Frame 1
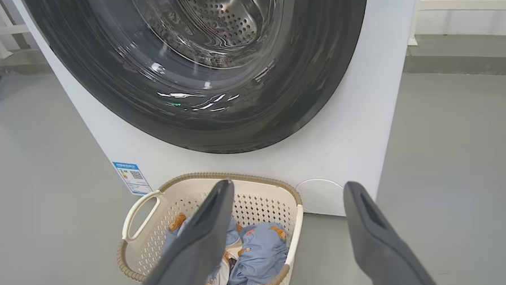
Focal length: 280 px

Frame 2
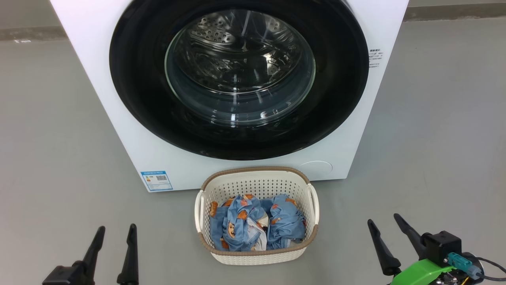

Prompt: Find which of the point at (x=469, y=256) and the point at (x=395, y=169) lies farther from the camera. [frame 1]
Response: the point at (x=395, y=169)

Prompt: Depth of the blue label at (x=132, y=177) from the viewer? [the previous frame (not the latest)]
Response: 64.4 cm

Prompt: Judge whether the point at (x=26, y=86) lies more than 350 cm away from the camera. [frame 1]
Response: no

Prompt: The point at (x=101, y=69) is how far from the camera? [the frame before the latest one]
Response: 45.2 cm

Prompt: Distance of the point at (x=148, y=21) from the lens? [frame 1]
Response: 44.8 cm

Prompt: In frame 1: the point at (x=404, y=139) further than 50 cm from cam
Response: yes

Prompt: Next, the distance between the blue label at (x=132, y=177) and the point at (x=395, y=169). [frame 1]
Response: 61.0 cm

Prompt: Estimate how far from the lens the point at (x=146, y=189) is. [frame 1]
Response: 65.6 cm

